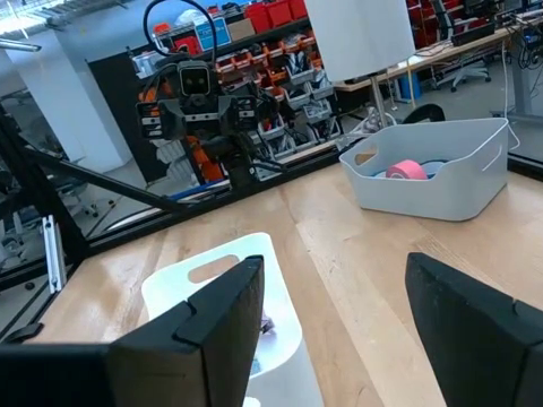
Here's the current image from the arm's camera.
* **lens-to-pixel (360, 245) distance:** 17.6 inches.
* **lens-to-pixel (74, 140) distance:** 198.0 inches.
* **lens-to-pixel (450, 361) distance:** 3.1 inches.
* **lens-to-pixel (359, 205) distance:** 21.8 inches.
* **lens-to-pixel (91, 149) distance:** 199.8 inches.
